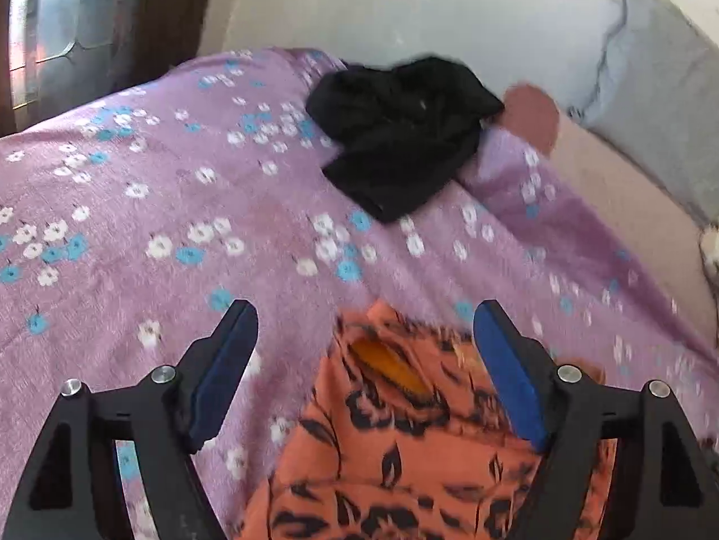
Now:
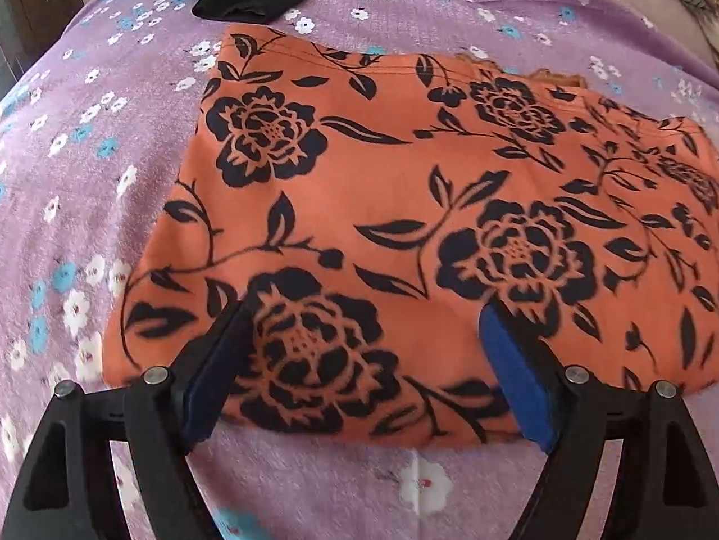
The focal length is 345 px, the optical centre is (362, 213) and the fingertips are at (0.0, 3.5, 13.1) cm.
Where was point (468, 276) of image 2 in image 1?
[500, 524]
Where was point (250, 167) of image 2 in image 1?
[375, 417]
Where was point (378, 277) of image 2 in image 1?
[452, 519]
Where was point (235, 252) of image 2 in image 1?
[359, 482]
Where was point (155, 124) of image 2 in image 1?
[276, 306]
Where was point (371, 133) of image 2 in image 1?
[459, 418]
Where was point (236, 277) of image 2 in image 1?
[360, 501]
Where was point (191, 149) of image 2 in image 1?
[325, 376]
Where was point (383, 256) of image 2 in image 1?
[457, 505]
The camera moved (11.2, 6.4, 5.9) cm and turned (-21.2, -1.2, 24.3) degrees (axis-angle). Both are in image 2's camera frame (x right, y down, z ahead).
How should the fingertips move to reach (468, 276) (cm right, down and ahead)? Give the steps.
Match in image 1: (500, 524)
Lens distortion: too large to triangulate
Depth by eye: about 13.6 cm
Right of the camera: about 4.4 cm
Down from the camera: about 2.6 cm
From the fingertips = (right, down, depth) - fingertips = (4.4, 2.6, 13.6) - (0.0, 3.5, 13.1) = (4.4, -0.9, 0.5) cm
Between the fingers? maybe
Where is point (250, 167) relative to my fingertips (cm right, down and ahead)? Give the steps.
Match in image 1: (375, 417)
Lens distortion: too large to triangulate
Depth by eye: about 17.2 cm
Right of the camera: about -5.9 cm
Down from the camera: about -2.4 cm
From the fingertips = (right, down, depth) - fingertips = (-5.9, -2.4, 17.2) - (0.0, 3.5, 13.1) = (-5.9, -5.9, 4.1) cm
Between the fingers? no
